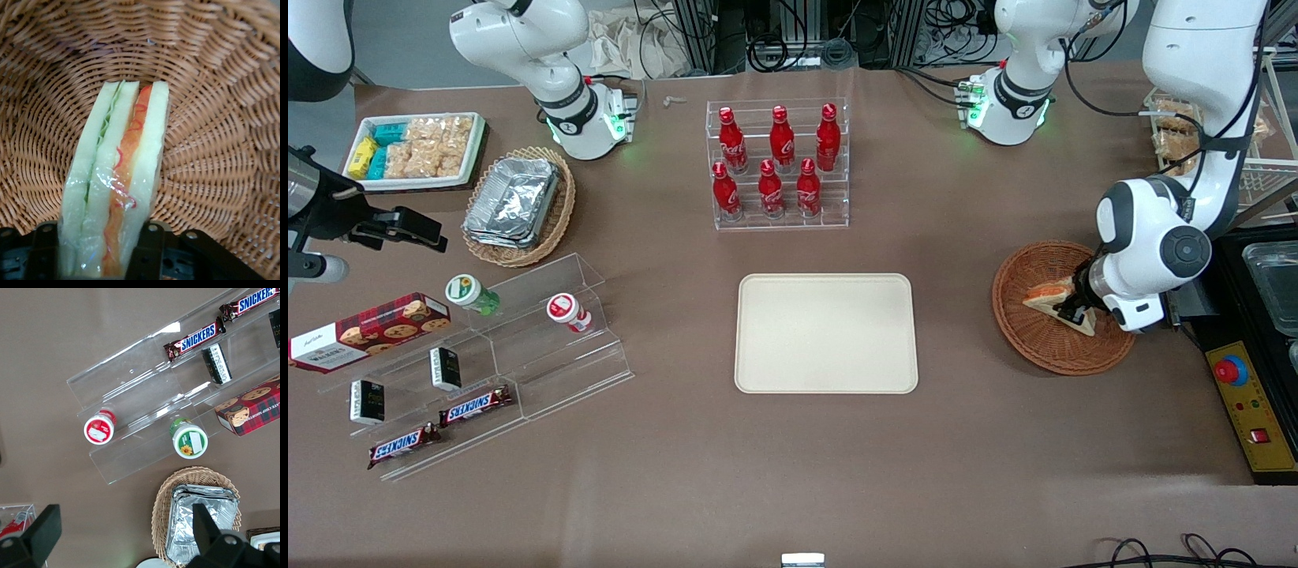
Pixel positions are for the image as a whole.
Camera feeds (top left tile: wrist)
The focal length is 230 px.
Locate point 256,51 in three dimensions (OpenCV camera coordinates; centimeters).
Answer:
(7.1, -5.4, 14.2)

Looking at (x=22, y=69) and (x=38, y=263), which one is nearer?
(x=38, y=263)

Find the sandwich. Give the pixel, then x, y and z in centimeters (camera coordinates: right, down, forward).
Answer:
(115, 192), at (-1.3, 2.8, 12.1)

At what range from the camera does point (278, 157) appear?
0.561 feet

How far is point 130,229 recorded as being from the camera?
0.113m

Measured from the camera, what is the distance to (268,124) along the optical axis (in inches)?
6.60

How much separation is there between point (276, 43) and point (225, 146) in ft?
0.265

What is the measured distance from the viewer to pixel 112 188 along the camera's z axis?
12.2 cm

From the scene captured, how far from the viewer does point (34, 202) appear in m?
0.217

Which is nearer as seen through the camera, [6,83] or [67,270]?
[67,270]

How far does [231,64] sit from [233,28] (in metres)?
0.026

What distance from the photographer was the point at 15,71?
6.72 inches

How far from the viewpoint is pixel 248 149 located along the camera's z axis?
0.187m

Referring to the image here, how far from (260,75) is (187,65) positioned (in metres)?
0.051

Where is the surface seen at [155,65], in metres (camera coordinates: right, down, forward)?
(0.012, -0.058, 0.178)

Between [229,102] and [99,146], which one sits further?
[229,102]

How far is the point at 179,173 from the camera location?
0.195 metres

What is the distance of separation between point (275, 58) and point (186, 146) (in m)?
0.085
